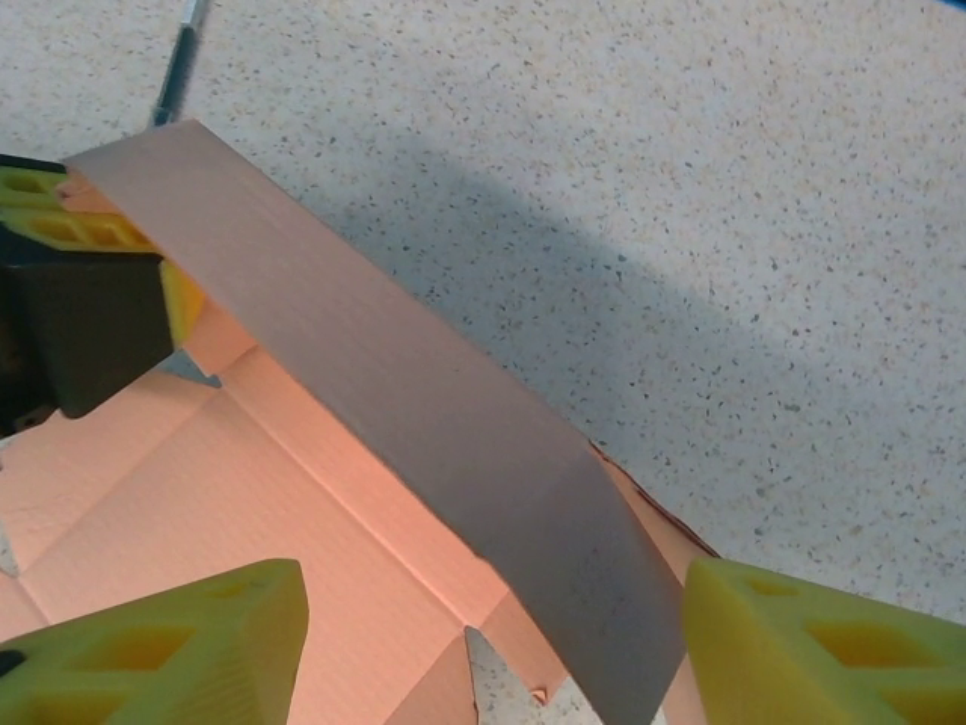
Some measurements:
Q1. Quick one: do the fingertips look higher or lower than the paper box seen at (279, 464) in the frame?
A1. lower

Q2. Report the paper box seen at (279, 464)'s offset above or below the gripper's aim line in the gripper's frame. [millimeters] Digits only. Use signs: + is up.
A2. -66

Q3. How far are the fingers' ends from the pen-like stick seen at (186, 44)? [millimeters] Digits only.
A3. 377

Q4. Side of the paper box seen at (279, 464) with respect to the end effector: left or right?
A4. left

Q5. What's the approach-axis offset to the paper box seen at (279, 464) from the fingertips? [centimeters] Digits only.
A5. 12.5

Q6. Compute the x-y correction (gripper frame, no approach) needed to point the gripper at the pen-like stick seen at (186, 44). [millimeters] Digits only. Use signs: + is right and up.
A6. [-177, 91]

